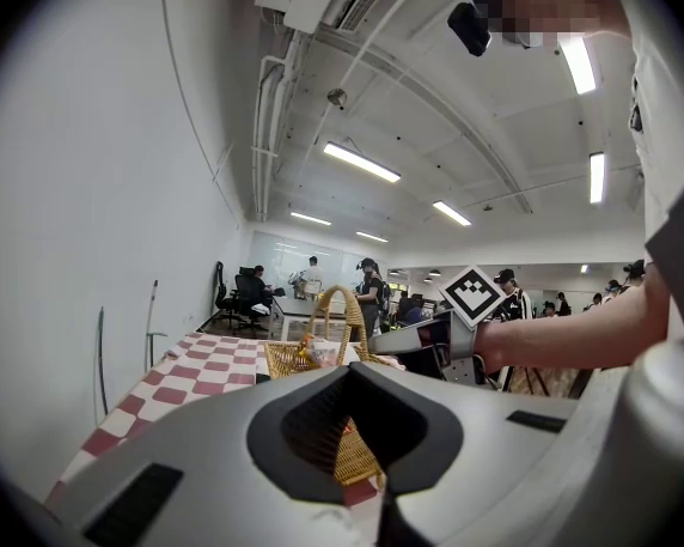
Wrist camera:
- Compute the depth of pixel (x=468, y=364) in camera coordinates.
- 0.17 m.
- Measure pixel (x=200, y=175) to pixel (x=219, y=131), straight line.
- 0.55 m.
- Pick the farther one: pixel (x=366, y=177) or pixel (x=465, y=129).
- Pixel (x=366, y=177).
